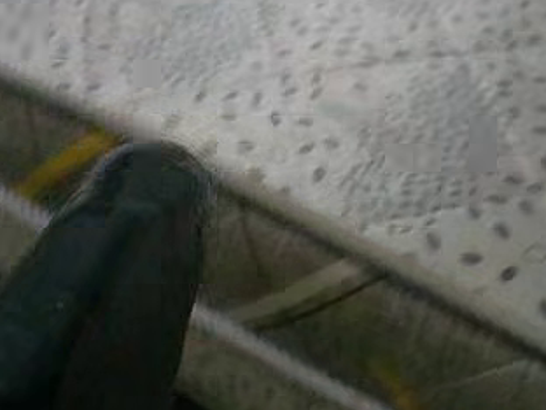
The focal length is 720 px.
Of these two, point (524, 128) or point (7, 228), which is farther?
point (7, 228)

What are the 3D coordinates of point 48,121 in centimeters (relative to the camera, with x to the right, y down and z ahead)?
(-11.6, -4.4, 38.7)

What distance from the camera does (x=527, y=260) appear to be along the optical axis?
0.942ft

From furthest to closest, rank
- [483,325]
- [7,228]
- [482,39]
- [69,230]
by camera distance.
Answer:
[7,228]
[482,39]
[483,325]
[69,230]

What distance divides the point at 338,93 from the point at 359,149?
0.138ft

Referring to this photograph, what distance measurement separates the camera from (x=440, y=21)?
39.7cm

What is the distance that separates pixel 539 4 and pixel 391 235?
19.9 cm

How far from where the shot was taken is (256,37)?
40.0 cm

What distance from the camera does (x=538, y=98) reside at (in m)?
0.349

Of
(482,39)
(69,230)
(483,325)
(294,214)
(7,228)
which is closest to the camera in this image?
(69,230)

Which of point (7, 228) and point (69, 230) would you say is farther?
point (7, 228)

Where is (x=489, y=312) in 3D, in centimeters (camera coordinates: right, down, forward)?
(8.6, 4.3, 27.7)

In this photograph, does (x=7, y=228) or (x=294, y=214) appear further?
(x=7, y=228)

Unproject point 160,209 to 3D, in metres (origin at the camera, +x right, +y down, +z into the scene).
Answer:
(-0.012, 0.000, 0.083)

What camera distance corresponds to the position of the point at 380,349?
30.8cm

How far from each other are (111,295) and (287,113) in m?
0.293

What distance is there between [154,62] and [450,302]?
0.692ft

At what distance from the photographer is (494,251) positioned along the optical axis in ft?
0.958

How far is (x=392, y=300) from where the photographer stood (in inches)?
11.70

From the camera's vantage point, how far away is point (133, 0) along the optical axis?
43.6 cm

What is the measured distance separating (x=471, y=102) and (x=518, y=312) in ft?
0.405

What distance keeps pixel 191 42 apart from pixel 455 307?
0.707 ft

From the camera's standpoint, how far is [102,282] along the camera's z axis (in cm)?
7.1
